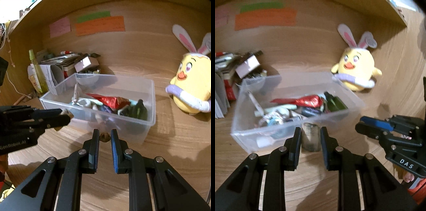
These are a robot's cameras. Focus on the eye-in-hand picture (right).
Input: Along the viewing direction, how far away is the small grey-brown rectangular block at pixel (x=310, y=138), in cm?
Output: It's roughly 11.4 cm from the lens.
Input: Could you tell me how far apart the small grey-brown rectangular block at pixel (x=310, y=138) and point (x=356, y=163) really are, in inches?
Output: 2.5 in or so.
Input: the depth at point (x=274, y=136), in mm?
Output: Roughly 141 mm from the viewpoint.
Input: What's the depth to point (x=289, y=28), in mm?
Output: The depth is 248 mm.
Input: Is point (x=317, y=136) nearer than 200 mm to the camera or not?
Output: yes
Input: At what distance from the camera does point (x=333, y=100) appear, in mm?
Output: That's 281 mm.
